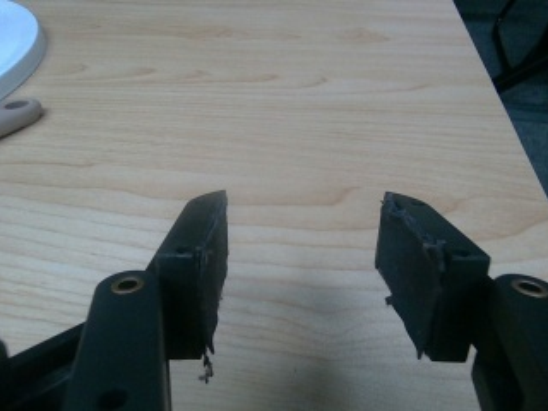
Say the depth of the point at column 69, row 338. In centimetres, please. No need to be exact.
7
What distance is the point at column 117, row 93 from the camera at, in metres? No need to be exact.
0.24
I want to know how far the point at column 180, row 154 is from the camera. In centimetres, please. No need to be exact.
20
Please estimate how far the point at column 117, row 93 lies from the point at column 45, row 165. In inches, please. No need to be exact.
3
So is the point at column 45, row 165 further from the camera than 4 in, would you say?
yes
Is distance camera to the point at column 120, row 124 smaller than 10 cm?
no
